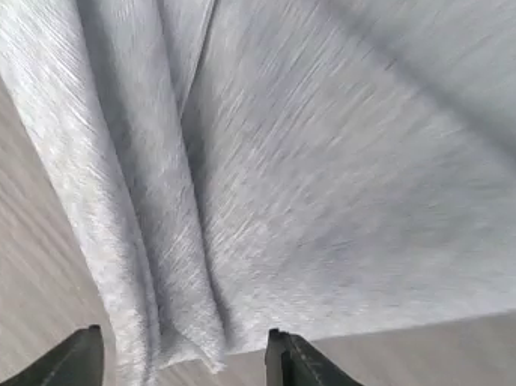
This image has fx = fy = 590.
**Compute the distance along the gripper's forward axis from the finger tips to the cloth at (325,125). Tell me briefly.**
It's 5.4 centimetres.

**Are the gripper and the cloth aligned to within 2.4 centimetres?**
no

